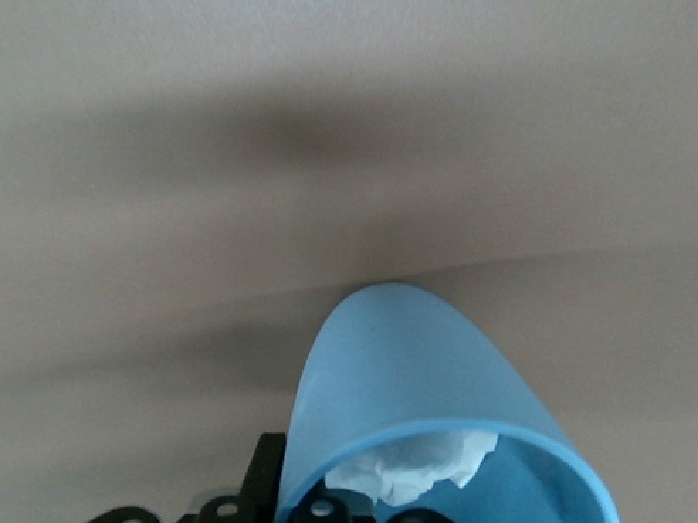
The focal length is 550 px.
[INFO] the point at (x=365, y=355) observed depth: 153 mm
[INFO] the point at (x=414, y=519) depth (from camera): 111 mm
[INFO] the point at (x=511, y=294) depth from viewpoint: 213 mm
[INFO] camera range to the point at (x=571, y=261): 209 mm
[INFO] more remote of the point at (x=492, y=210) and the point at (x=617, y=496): the point at (x=617, y=496)
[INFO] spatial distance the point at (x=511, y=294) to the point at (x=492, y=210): 35 mm
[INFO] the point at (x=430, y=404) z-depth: 123 mm
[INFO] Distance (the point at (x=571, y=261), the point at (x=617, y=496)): 125 mm
